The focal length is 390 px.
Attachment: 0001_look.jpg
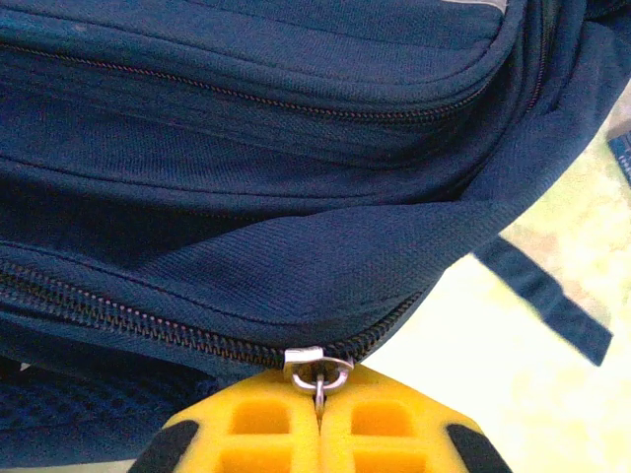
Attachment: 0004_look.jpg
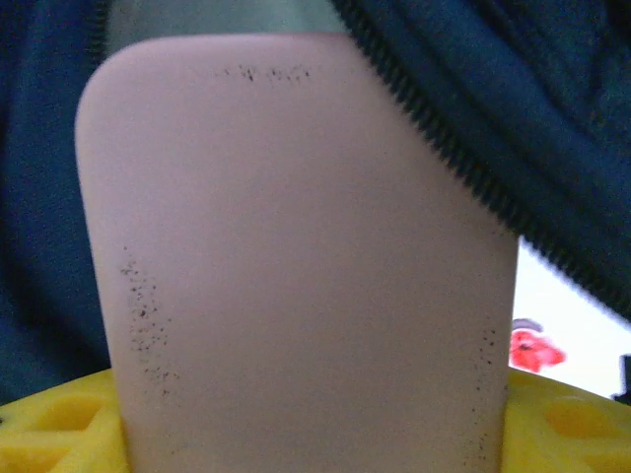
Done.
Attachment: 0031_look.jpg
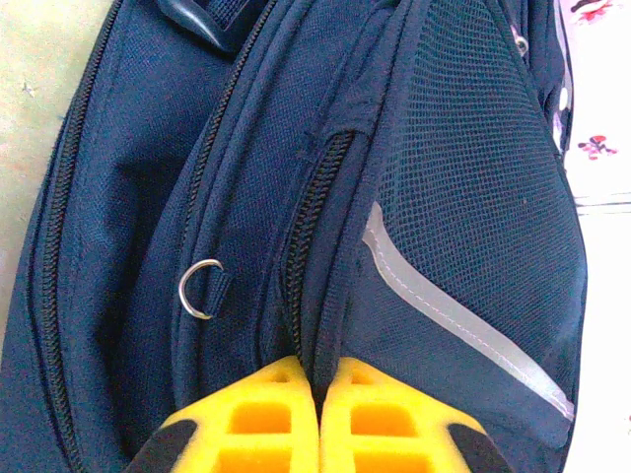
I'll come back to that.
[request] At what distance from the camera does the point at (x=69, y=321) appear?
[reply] 11.8 cm
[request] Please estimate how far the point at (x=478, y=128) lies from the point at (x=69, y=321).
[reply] 14.0 cm
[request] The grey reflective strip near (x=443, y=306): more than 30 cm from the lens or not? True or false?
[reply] false
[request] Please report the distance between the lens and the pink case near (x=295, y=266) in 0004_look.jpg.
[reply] 5.8 cm
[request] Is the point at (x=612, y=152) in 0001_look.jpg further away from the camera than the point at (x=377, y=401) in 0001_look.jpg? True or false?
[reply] true
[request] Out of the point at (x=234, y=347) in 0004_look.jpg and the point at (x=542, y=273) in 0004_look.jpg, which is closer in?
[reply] the point at (x=234, y=347) in 0004_look.jpg
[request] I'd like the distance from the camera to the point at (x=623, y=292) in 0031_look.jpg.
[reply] 65.4 cm
